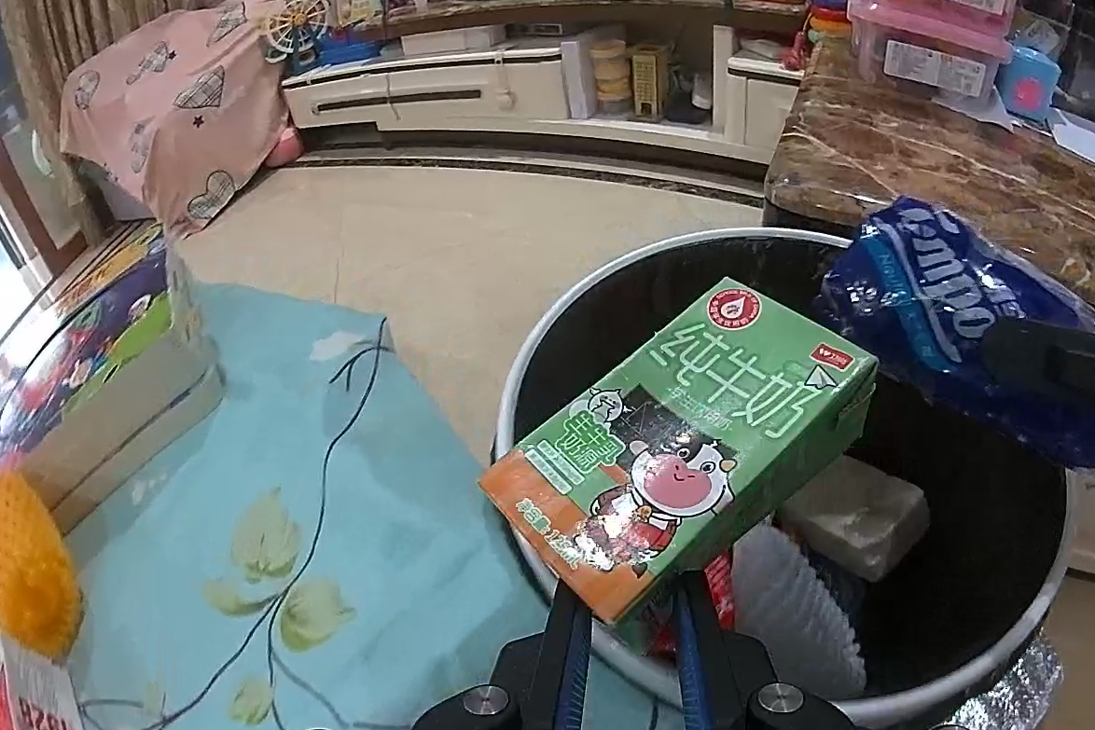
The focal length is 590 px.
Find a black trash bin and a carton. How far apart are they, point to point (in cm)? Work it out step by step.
Black trash bin: pixel (968, 464), depth ≈ 22.0 cm
Carton: pixel (688, 443), depth ≈ 11.6 cm
Gap in the image plane ≈ 13.3 cm
Depth gap = 22.0 - 11.6 = 10.4 cm
Distance = √(gap in the image plane² + depth gap²) = √(13.3² + 10.4²) = 16.9 cm
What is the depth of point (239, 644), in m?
0.154
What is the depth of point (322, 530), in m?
0.180
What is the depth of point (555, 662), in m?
0.086
